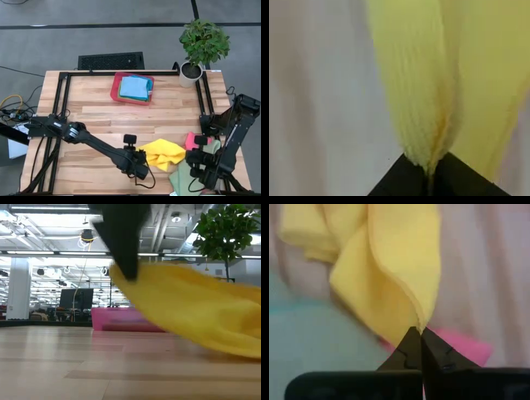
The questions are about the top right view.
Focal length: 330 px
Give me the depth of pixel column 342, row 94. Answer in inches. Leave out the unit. 8.5
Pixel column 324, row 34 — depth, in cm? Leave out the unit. 21.2
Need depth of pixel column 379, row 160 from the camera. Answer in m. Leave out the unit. 0.214
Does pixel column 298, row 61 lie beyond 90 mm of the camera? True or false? True.
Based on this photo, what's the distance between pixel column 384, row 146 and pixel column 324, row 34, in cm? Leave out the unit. 8.2
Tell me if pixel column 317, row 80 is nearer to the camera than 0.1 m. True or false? False.
